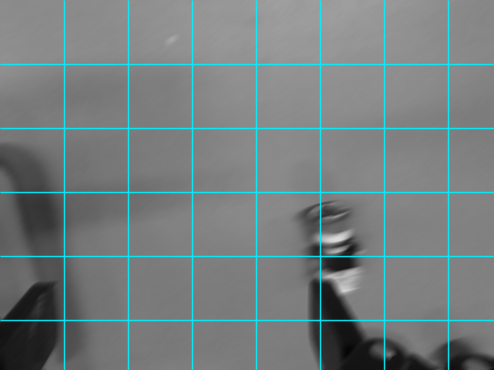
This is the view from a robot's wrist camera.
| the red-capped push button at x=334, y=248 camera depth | 37.8 centimetres |
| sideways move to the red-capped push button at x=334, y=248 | right 12.1 centimetres |
